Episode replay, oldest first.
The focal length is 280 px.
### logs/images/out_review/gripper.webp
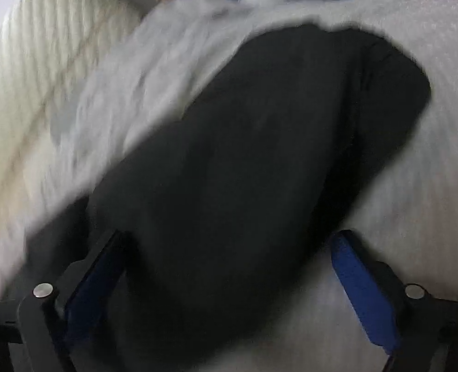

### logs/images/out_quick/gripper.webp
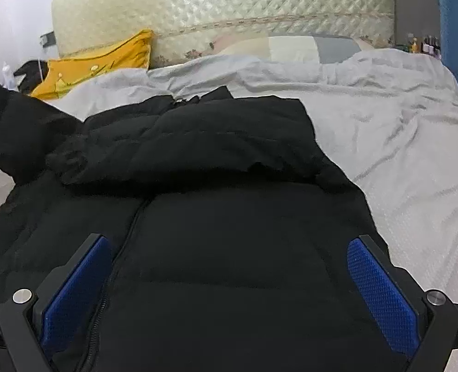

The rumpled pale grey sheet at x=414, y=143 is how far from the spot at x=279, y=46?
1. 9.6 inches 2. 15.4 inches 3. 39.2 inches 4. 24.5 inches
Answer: 4. 24.5 inches
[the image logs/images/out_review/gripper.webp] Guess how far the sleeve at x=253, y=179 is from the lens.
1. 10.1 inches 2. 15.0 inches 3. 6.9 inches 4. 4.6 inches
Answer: 4. 4.6 inches
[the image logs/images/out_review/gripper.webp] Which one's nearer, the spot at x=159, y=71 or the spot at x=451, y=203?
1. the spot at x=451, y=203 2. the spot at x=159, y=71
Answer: 1. the spot at x=451, y=203
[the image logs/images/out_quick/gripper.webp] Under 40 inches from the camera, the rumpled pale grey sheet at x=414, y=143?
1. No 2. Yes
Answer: 2. Yes
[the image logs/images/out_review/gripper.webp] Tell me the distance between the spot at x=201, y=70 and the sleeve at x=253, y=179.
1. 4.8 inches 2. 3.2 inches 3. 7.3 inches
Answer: 3. 7.3 inches
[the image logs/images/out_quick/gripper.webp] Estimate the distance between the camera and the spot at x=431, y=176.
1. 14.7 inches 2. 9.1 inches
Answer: 1. 14.7 inches
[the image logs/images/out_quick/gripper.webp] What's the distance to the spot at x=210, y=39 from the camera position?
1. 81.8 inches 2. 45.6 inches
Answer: 2. 45.6 inches
